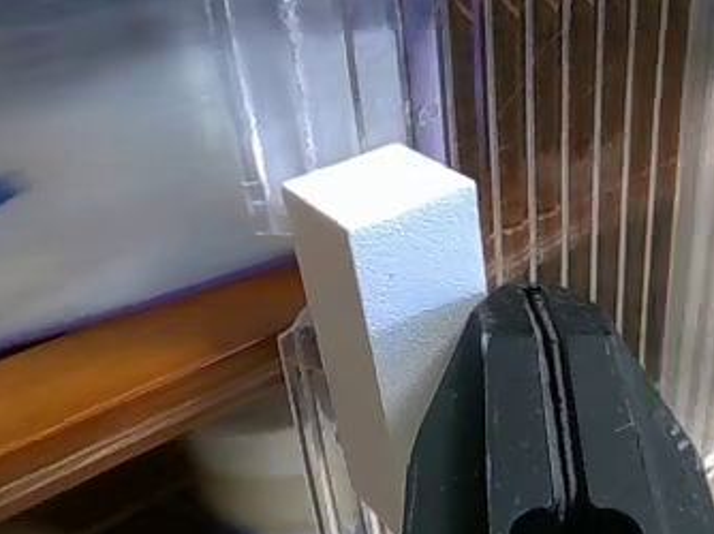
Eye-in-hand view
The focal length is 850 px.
Input: Pixel (422, 110) is further than pixel (646, 481) by how much?
(1) 0.06 m
(2) 0.04 m
Output: (1) 0.06 m
Input: Pixel (317, 146) is further than pixel (648, 445) by how much?
(1) 0.09 m
(2) 0.05 m
Output: (2) 0.05 m
Input: Pixel (328, 347) is further than pixel (420, 494) by how much?
(1) 0.04 m
(2) 0.07 m
(3) 0.21 m
(4) 0.12 m
Output: (1) 0.04 m
